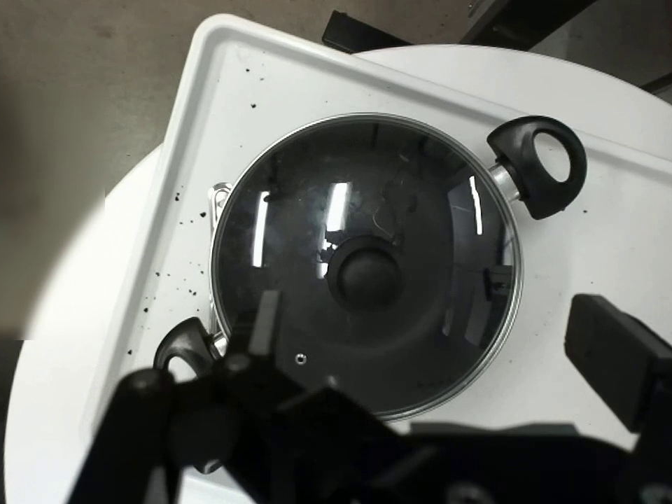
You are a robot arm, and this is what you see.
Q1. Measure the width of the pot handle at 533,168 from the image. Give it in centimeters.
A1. 5.8 centimeters

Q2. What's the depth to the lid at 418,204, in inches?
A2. 18.3 inches

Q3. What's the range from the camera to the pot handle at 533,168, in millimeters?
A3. 400 millimeters

